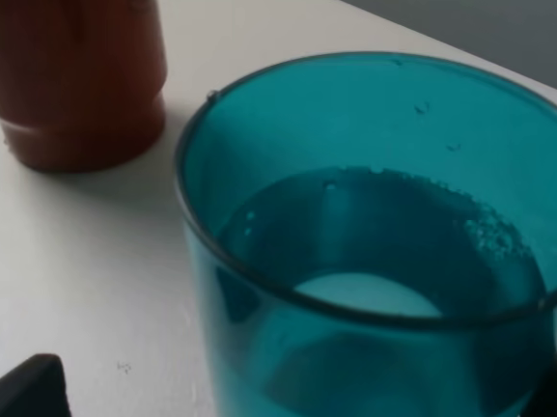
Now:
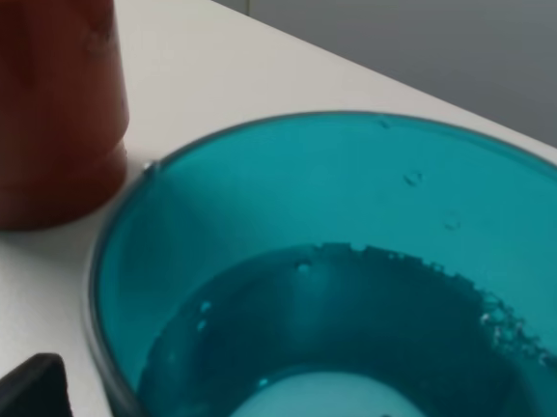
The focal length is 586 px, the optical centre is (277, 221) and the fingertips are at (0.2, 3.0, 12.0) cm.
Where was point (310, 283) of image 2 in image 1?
[336, 200]
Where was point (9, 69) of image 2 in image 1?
[63, 24]
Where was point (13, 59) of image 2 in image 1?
[67, 15]
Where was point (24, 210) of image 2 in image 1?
[77, 154]
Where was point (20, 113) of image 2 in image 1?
[73, 64]
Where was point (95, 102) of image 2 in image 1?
[138, 55]
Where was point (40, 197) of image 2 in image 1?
[90, 142]
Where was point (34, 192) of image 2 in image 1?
[85, 137]
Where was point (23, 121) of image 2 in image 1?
[75, 71]
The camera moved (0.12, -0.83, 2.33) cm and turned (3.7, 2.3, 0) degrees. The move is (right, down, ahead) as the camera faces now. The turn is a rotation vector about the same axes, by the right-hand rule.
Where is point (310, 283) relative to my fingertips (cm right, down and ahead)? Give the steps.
In image 1: (336, 200)
Lens distortion: small
Without the rotation = (336, 200) rotated by (-3.7, -2.3, 0) degrees = (312, 238)
Parallax in y = 238 − 283 = -45 px
Pixels from centre = 238 − 221 = 17 px
Depth = (focal length × move down − pixels from centre × move ahead) / parallax = (586 × (-0.83) − 17 × 2.33) / (-45) = (-486.38 − 39.61) / (-45) = -525.99 / (-45) = 11.7 cm
Right of the camera = (x − centre x) × depth / focal length = (310 − 277) × 11.7 / 586 = 0.7 cm
Down from the camera = (y − centre y) × depth / focal length = (283 − 221) × 11.7 / 586 = 1.2 cm
Offset = (right, down, depth) − fingertips = (0.7, 1.2, 11.7) − (0.2, 3.0, 12.0) = (0.5, -1.8, -0.3) cm
Between the fingers? maybe
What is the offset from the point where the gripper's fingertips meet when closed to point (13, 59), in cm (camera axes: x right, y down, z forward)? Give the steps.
In image 1: (67, 15)
Lens distortion: small
Without the rotation = (67, 15) rotated by (-3.7, -2.3, 0) degrees = (45, 54)
Parallax in x = 45 − 13 = 32 px
Pixels from centre = 45 − 277 = -232 px
Depth = (focal length × move right − pixels from centre × move ahead) / parallax = (586 × 0.12 − (-232) × 2.33) / 32 = (70.32 − (-540.56)) / 32 = 610.88 / 32 = 19.1 cm
Right of the camera = (x − centre x) × depth / focal length = (13 − 277) × 19.1 / 586 = -8.6 cm
Down from the camera = (y − centre y) × depth / focal length = (59 − 221) × 19.1 / 586 = -5.3 cm
Offset = (right, down, depth) − fingertips = (-8.6, -5.3, 19.1) − (0.2, 3.0, 12.0) = (-8.8, -8.3, 7.1) cm
Between the fingers? no
